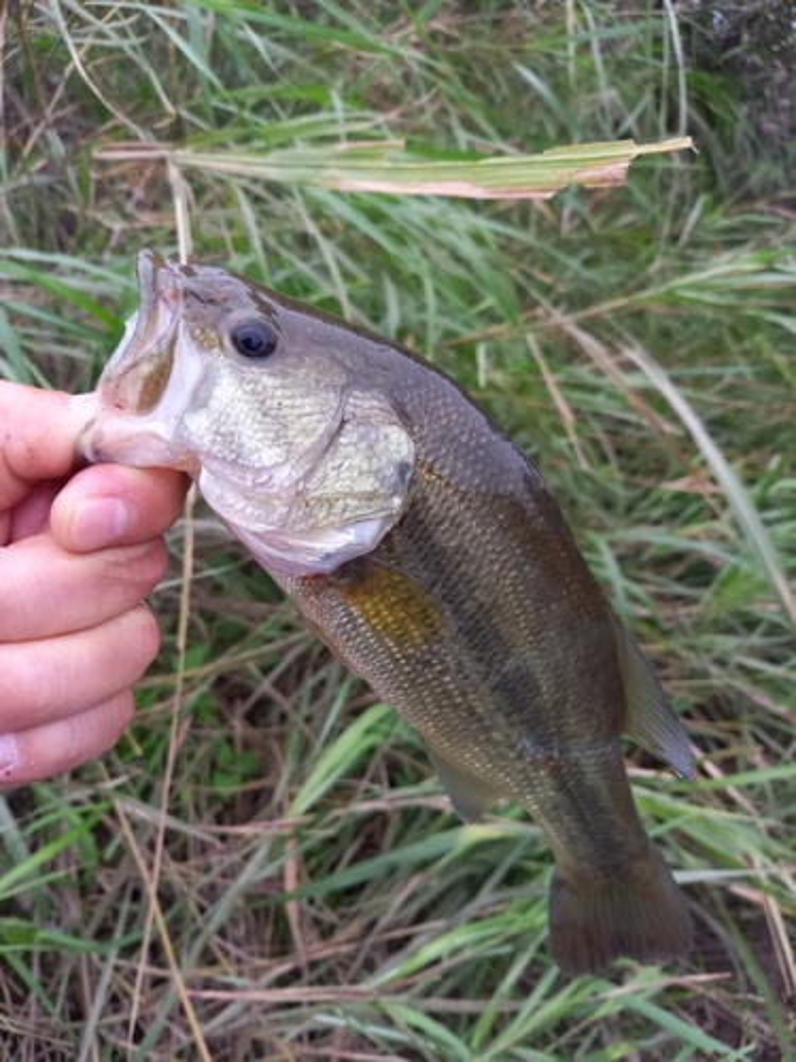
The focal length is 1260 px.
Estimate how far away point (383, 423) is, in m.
0.325
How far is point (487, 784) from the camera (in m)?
0.390
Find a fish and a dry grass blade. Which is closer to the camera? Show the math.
Fish: at (417, 570), depth ≈ 33.7 cm
Dry grass blade: at (417, 170), depth ≈ 37.7 cm
Compare the depths: 33.7 < 37.7
Closer: fish
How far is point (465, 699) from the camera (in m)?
0.357
